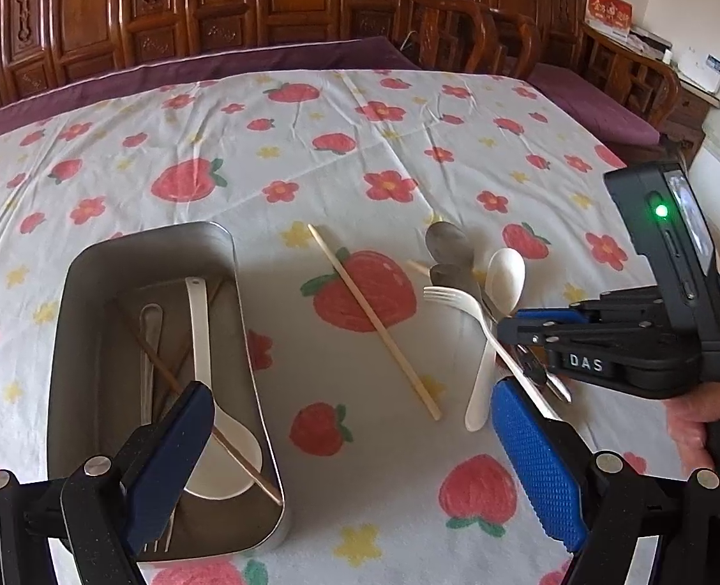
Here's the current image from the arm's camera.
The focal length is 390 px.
Q1. For this image, determine the depth of point (482, 531). [cm] Number only.
A1. 19.1

Q2. For this image, determine the depth of point (385, 94). [cm] Number only.
A2. 54.5

Q3. For this image, determine the depth of point (499, 368). [cm] Number only.
A3. 26.3

Q4. For this image, determine the depth of point (378, 163). [cm] Number only.
A4. 41.1

